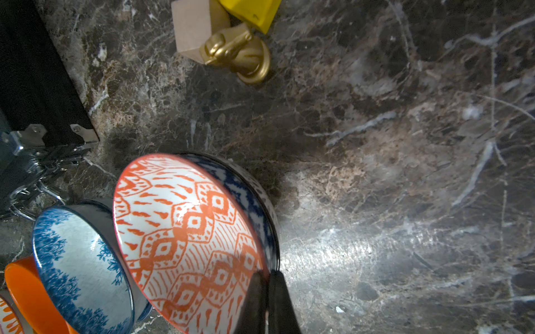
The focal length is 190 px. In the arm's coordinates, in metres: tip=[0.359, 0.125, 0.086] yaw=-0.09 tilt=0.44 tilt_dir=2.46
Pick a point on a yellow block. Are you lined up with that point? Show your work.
Yellow block: pixel (251, 11)
Where the gripper would land: (297, 215)
Error right in the image ≈ -0.034 m
Error up in the image ≈ 0.142 m
Image right, in the arm's axes = (cos(yaw), sin(yaw)) = (cos(-0.09), sin(-0.09)) = (0.996, -0.090)
Image up, in the arm's axes = (-sin(yaw), cos(yaw)) = (0.090, 0.996)
Move = error right · image right + error up · image up = -0.034 · (0.996, -0.090) + 0.142 · (0.090, 0.996) = (-0.021, 0.144) m
New position = tip + move = (0.359, 0.125) + (-0.021, 0.144) = (0.338, 0.269) m
Distance to move = √((-0.021)² + 0.144²) = 0.146 m
Lined up (within 0.02 m)? 0.146 ≥ 0.02, so no
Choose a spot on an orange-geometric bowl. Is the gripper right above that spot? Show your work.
Orange-geometric bowl: pixel (185, 231)
Where the gripper would land: (297, 215)
Error right in the image ≈ -0.079 m
Error up in the image ≈ -0.006 m
Image right, in the arm's axes = (cos(yaw), sin(yaw)) = (cos(-0.09), sin(-0.09)) = (0.996, -0.090)
Image up, in the arm's axes = (-sin(yaw), cos(yaw)) = (0.090, 0.996)
Move = error right · image right + error up · image up = -0.079 · (0.996, -0.090) + (-0.006) · (0.090, 0.996) = (-0.079, 0.001) m
New position = tip + move = (0.359, 0.125) + (-0.079, 0.001) = (0.280, 0.126) m
Distance to move = √((-0.079)² + 0.001²) = 0.079 m
Lined up (within 0.02 m)? 0.079 ≥ 0.02, so no
